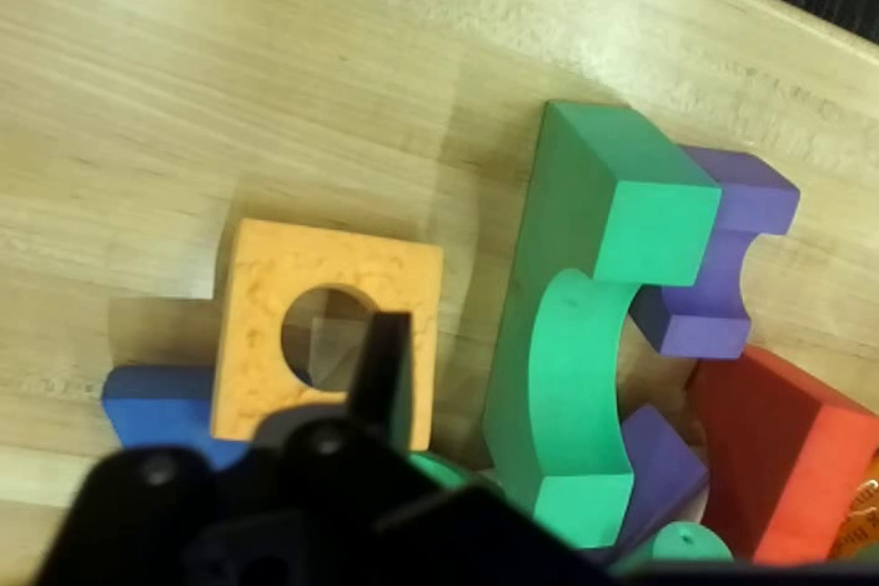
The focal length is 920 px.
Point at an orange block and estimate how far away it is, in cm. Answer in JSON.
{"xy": [794, 437], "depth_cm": 36.0}
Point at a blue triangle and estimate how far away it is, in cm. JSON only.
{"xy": [156, 396], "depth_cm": 32.8}
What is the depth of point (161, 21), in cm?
30.2
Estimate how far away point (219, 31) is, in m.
0.308
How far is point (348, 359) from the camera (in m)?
0.355
